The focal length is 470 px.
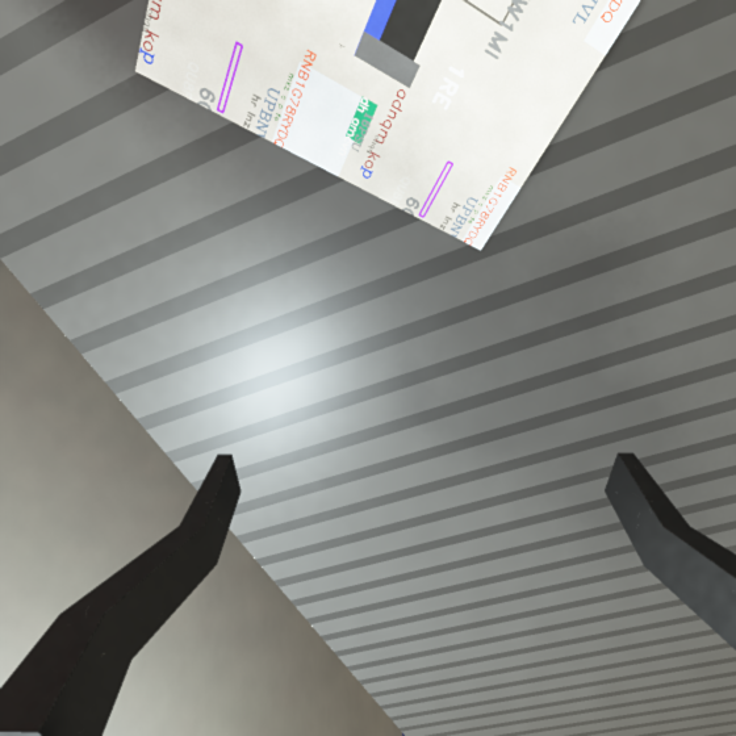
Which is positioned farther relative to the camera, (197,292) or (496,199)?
(197,292)

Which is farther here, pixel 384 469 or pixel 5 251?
pixel 384 469

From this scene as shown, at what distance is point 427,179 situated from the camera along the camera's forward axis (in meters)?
0.220

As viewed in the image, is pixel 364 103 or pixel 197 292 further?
pixel 197 292

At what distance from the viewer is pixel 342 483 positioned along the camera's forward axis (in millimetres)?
346

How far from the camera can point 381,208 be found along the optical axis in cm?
24.0

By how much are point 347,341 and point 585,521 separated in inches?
9.67

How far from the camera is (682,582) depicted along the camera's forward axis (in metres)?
0.107

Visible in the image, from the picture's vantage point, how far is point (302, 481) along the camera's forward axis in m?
0.345

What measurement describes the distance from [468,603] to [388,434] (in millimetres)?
218

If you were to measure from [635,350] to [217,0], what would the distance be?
0.279 meters

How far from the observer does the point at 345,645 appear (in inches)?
18.50

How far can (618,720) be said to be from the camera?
0.562m

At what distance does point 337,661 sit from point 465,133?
3.898ft

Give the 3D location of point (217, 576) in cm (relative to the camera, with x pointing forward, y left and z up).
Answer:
(78.1, 25.2, -34.9)

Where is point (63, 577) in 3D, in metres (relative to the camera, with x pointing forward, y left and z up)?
(0.527, 0.344, -0.237)

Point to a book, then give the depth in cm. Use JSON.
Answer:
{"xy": [393, 87], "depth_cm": 20.0}

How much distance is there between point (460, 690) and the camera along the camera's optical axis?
52.1 centimetres
